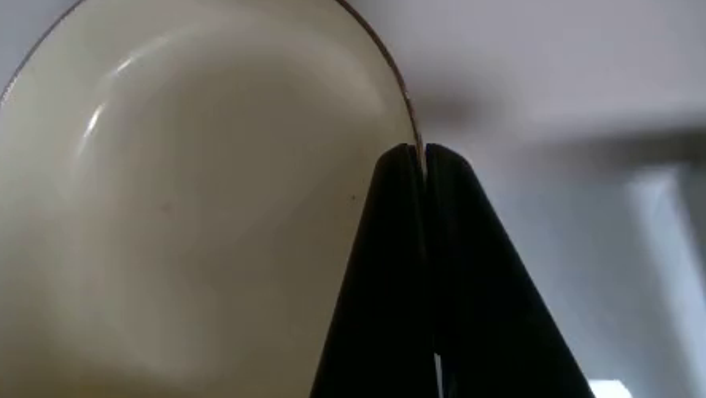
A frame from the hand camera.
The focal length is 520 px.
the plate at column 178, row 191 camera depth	6.9 in.
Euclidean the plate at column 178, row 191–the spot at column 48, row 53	2.4 in.
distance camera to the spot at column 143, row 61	6.8 in.
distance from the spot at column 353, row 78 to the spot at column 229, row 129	1.8 in.
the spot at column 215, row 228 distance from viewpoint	6.8 in.
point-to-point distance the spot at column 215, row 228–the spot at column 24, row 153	2.6 in.
